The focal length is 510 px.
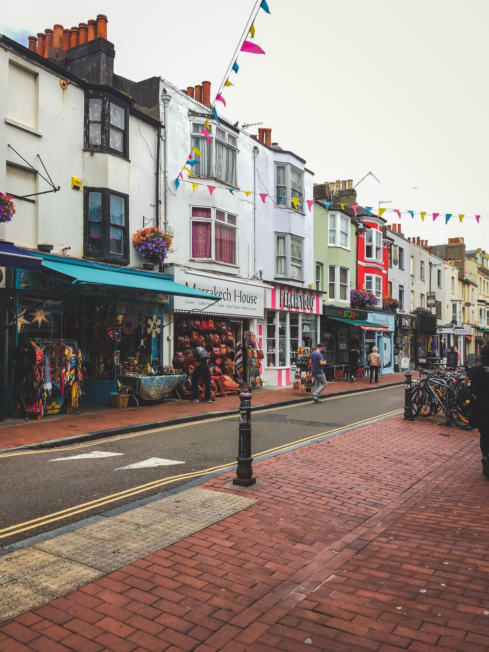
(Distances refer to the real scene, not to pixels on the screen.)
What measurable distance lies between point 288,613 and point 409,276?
1590 inches

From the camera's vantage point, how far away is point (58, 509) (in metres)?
5.40

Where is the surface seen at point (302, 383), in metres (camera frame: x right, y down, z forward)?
(2.09, 2.08, 18.36)

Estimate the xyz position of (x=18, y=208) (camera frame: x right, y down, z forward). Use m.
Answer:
(-5.44, -2.83, 12.28)

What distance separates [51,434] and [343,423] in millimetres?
6365

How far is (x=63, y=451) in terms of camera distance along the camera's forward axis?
862 cm

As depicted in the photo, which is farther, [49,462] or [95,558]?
[49,462]

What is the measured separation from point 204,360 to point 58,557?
11278mm

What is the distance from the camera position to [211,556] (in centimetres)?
429

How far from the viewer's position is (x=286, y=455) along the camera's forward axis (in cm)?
821

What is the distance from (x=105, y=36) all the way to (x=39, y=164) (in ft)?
17.9

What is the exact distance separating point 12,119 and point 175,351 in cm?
809

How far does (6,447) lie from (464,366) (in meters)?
15.9

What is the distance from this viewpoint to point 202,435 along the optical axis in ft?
32.8

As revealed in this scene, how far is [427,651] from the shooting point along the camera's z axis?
3020 millimetres

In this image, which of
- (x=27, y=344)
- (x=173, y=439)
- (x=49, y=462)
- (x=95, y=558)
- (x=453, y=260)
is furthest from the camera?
(x=453, y=260)

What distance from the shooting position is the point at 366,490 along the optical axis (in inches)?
258

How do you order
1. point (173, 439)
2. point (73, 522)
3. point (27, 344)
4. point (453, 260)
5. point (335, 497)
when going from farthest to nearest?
1. point (453, 260)
2. point (27, 344)
3. point (173, 439)
4. point (335, 497)
5. point (73, 522)

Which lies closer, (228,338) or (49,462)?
(49,462)

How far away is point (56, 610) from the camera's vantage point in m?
3.37

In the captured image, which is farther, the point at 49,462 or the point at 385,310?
the point at 385,310

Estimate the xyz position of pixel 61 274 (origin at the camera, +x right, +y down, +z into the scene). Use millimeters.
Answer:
(-4251, -1189, 11883)

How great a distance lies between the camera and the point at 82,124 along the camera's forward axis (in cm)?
1409
